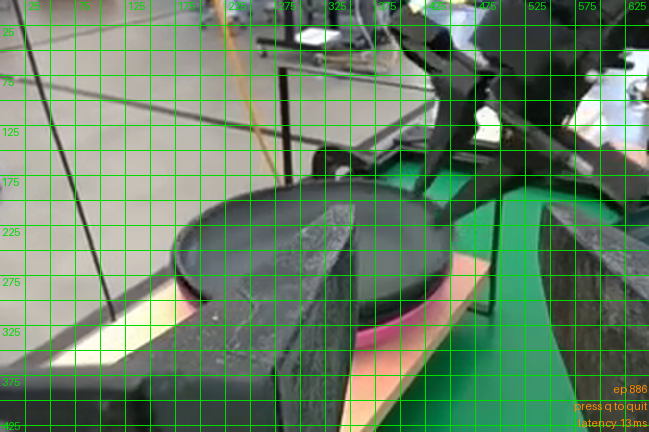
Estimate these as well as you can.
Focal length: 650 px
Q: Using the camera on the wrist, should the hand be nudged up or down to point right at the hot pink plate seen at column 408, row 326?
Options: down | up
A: down
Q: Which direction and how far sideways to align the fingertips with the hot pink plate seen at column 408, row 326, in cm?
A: Left: 0.1cm
